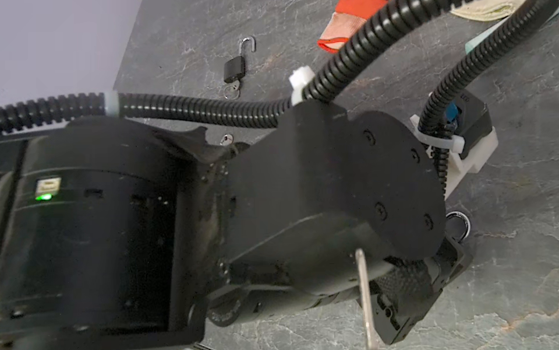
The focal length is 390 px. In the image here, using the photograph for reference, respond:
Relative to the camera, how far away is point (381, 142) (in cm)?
15.1

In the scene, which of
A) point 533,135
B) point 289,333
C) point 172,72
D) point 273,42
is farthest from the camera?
point 172,72

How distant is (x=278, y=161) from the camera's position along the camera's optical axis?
0.134 metres

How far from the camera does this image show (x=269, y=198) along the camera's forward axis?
0.133 m

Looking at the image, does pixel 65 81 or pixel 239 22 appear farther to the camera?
pixel 65 81

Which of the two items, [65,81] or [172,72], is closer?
[172,72]

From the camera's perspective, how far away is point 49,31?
821 millimetres

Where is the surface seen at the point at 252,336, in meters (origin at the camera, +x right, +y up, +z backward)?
(-0.023, -0.160, -0.442)

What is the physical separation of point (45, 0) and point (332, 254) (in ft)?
2.837

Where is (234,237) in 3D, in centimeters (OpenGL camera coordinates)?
(-1.3, -2.0, -14.3)

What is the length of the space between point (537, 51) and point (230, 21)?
1.527 ft

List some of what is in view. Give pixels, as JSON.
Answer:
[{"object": "key", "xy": [364, 300]}]

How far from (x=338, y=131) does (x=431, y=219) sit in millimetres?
55

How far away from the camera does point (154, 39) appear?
2.599 ft

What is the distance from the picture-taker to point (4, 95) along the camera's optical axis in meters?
0.779

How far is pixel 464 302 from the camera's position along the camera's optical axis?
0.971ft

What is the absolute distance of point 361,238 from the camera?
129 mm

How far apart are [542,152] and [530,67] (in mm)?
75
